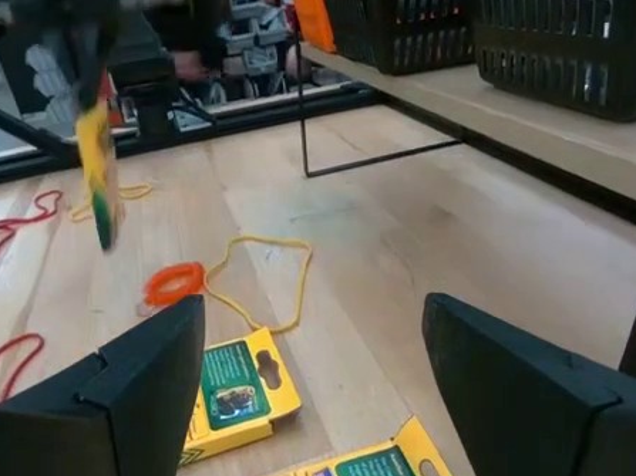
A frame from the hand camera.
Could you check which is nearer to the camera, the surface at (214,253) or the carried packet at (96,161)? Answer: carried packet at (96,161)
Work out how far the surface at (46,219) is from the camera's viewpoint. (in centimeters) Leave out the unit. Answer: 51
Could you tell me how far apart the carried packet at (96,161) and the surface at (335,463) really are (centimeters)? Leave out the unit. Answer: 24
Is the surface at (36,333) at less than 20 centimetres from the camera? Yes or no? Answer: No
Would you say the surface at (480,334) is behind the surface at (594,439), depth-wise, from the camera's view? Yes or no? Answer: Yes
What is the true 3D distance from the surface at (480,334) to the surface at (214,253) (centimeters)? Leave out the unit. Answer: 35
